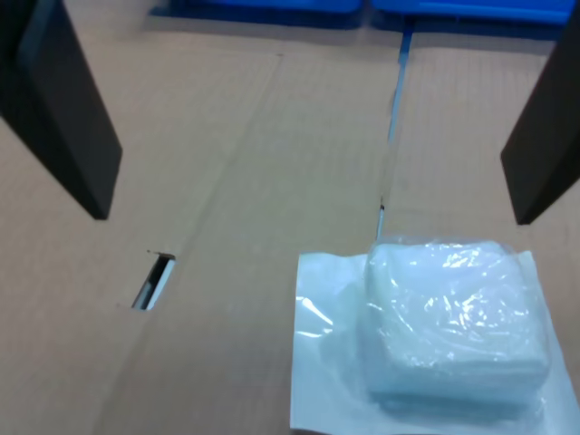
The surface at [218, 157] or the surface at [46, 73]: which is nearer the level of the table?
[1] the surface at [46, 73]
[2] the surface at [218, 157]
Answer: [2] the surface at [218, 157]
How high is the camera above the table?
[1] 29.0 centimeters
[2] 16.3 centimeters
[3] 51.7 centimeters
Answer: [2] 16.3 centimeters
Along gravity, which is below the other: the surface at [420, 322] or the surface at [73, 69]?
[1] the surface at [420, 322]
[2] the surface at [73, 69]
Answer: [1] the surface at [420, 322]
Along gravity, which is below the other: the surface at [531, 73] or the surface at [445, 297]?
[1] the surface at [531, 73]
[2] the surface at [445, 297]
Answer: [1] the surface at [531, 73]
